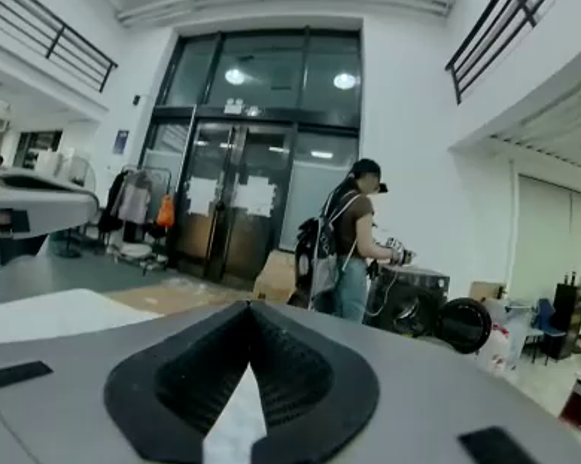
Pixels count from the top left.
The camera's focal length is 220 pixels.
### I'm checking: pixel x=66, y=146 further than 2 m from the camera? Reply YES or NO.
YES

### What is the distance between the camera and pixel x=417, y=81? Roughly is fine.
2.7 m

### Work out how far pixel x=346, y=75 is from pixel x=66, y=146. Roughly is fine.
5.9 m

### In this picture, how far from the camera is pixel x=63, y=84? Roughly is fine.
1.9 m

